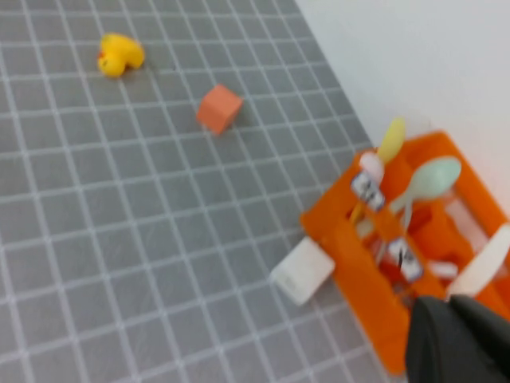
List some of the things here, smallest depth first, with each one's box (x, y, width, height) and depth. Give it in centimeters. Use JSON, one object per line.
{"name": "light green spoon", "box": [356, 156, 105, 82], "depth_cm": 46.6}
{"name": "yellow utensil", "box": [350, 117, 56, 106], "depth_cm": 47.6}
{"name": "white box", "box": [270, 237, 65, 69], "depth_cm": 49.9}
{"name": "orange box", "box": [301, 132, 209, 242], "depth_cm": 50.4}
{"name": "yellow rubber duck", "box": [97, 34, 48, 43], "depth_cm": 55.9}
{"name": "orange cube", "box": [197, 85, 46, 49], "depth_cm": 56.2}

